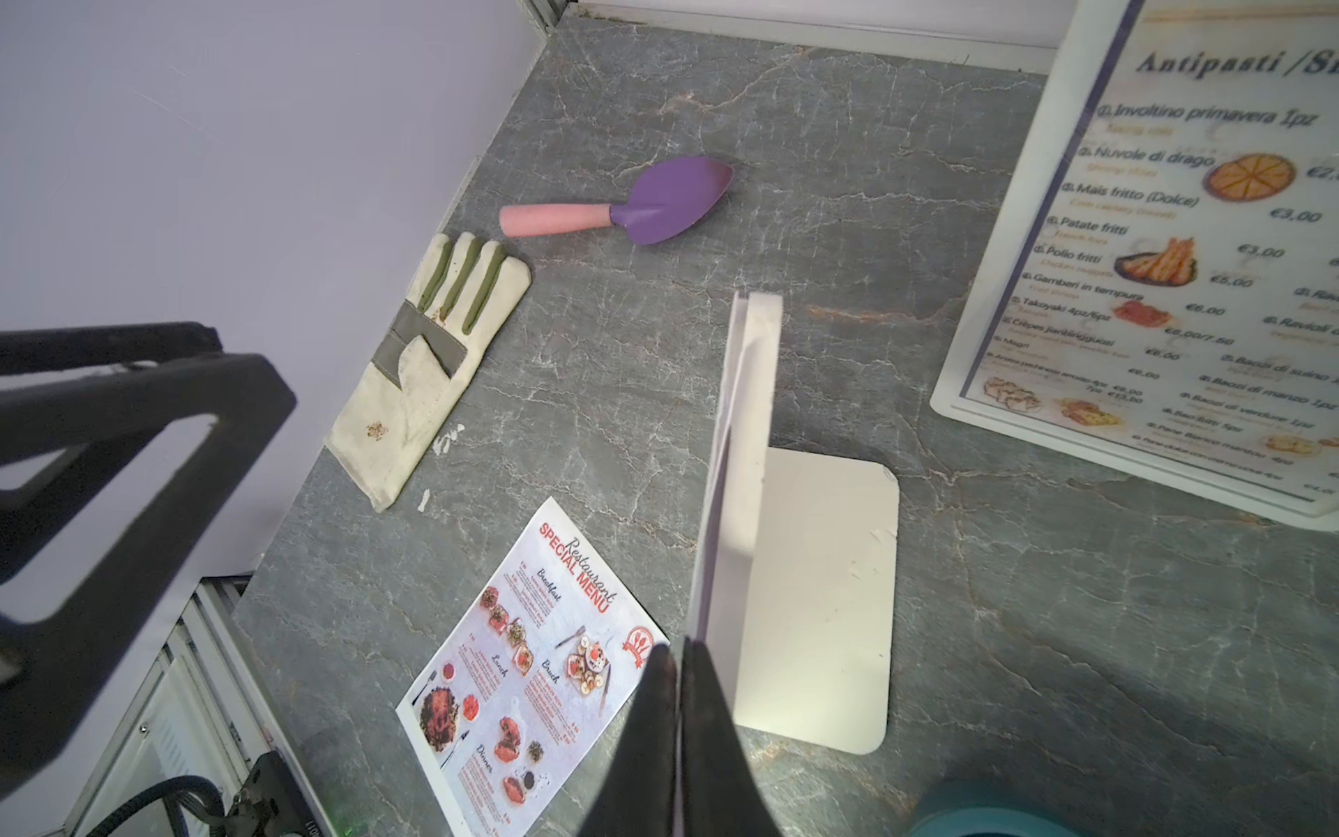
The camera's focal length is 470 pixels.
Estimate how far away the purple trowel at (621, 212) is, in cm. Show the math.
Real size: about 16.7 cm
Edges: (544, 235), (729, 182)
Size in pixels = sqrt((729 - 544)^2 + (235 - 182)^2) = 192 px
Depth = focal length * real size / size in pixels = 470 * 16.7 / 192 = 40.9 cm
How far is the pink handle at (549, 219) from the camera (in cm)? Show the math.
Real size: about 9.9 cm
Edges: (499, 221), (609, 218)
Size in pixels = sqrt((609 - 499)^2 + (221 - 218)^2) = 110 px
Depth = focal length * real size / size in pixels = 470 * 9.9 / 110 = 42.3 cm
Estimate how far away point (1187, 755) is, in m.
0.21
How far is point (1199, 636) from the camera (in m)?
0.22
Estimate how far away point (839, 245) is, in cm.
33.0
